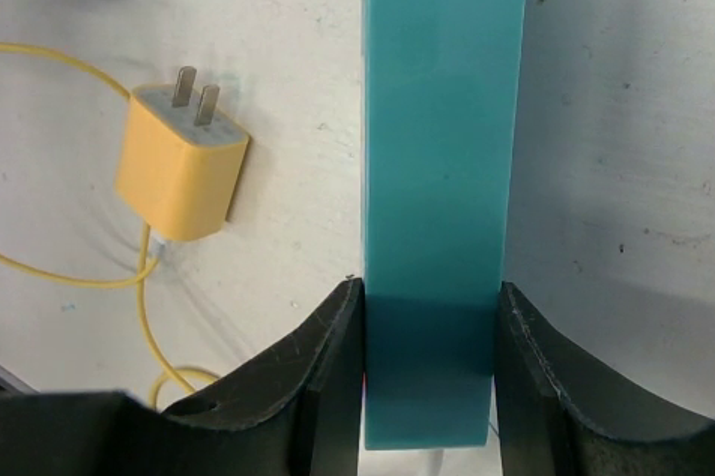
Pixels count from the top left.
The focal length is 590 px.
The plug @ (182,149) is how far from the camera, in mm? 197
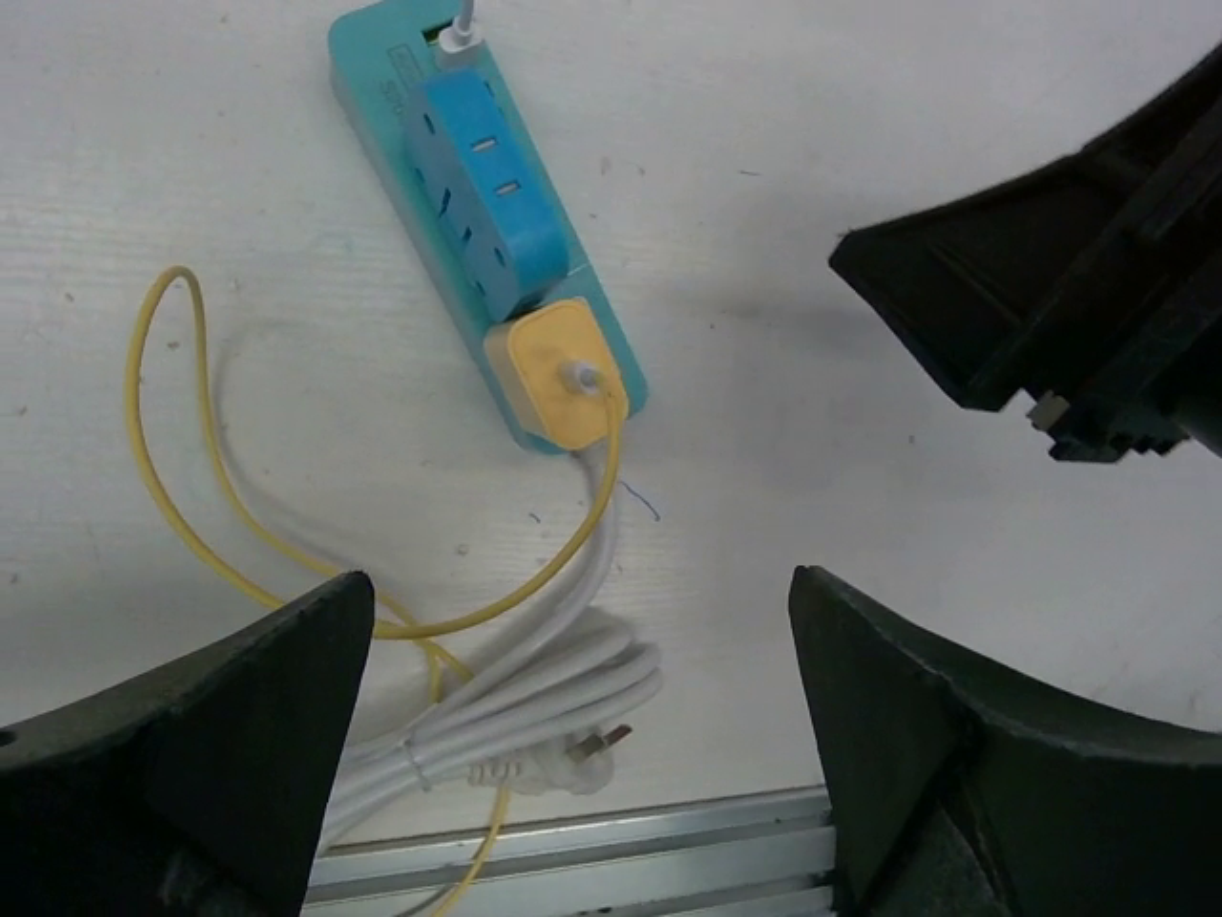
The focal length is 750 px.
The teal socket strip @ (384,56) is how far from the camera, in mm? 237
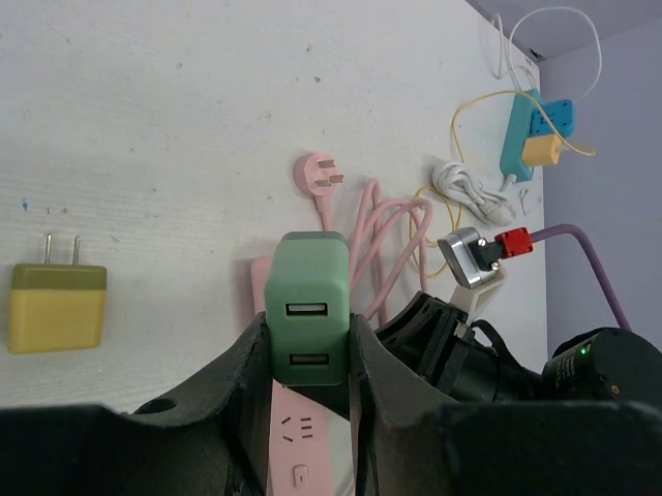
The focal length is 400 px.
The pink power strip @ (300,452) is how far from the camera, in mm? 302
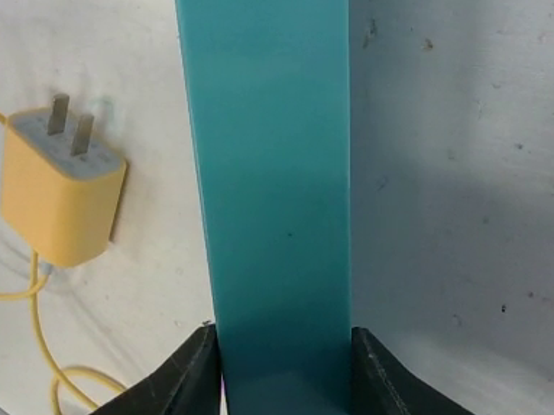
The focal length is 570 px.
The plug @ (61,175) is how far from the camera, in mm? 187
